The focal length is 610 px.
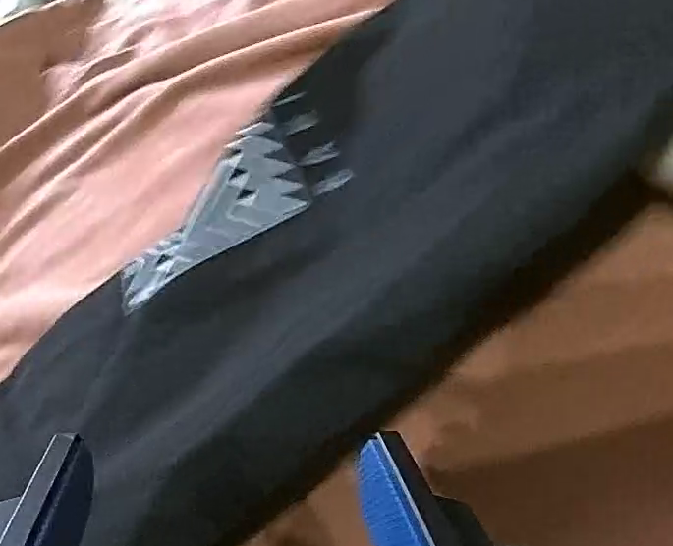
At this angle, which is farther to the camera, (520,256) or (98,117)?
(98,117)

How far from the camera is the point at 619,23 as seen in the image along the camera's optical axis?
0.145 meters

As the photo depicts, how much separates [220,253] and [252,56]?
0.147 metres

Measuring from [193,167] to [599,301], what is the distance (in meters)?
0.214

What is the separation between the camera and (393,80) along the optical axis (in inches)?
7.88

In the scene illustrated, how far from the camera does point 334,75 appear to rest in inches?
8.90

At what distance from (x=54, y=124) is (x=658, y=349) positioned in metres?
0.434

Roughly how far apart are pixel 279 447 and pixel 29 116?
1.465 ft

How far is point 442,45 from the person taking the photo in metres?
0.191

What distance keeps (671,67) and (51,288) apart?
1.059 ft

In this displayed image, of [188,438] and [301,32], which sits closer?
[188,438]

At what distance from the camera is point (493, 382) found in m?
0.156

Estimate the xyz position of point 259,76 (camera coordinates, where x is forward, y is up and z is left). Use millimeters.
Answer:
(300, 102, 37)

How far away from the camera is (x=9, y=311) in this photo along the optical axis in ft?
1.112

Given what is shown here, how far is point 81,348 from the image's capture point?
0.835 ft

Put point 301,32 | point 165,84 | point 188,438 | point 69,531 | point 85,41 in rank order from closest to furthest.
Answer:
point 69,531 < point 188,438 < point 301,32 < point 165,84 < point 85,41

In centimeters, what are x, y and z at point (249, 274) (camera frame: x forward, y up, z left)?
(19.0, 0.0, 2.7)

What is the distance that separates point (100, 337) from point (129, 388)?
2.48 inches

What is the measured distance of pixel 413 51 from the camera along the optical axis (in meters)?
0.201

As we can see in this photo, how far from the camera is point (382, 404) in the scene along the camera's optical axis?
15.5 cm

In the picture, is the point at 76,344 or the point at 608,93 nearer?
the point at 608,93

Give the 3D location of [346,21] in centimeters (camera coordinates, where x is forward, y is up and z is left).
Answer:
(27.2, 11.9, -0.8)

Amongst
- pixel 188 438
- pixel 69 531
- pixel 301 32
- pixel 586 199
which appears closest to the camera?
pixel 69 531
